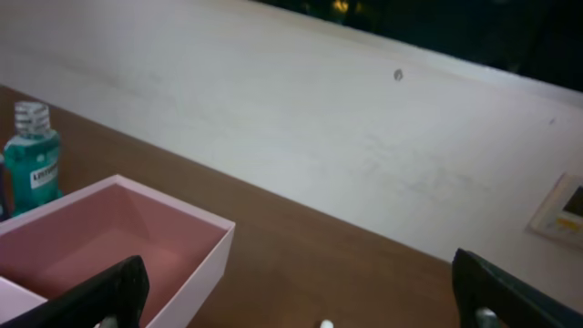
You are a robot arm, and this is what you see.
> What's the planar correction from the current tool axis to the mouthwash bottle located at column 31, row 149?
It's 31.9cm to the left and 6.4cm down.
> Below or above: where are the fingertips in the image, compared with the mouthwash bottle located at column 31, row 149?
The fingertips appear below the mouthwash bottle located at column 31, row 149 in the image.
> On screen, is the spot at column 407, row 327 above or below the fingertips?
In the image, the spot at column 407, row 327 is below the fingertips.
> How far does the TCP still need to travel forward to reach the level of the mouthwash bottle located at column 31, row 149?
About 26.0cm along the axis.
